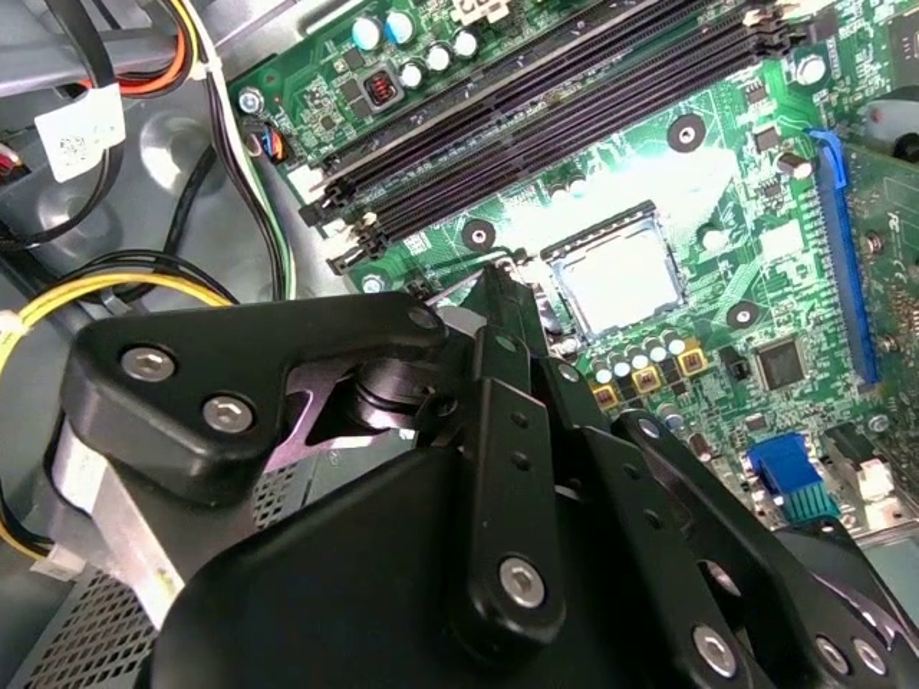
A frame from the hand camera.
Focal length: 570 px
Which lies at the greater depth: the green motherboard near (681, 250) or the white label near (84, 128)?
green motherboard
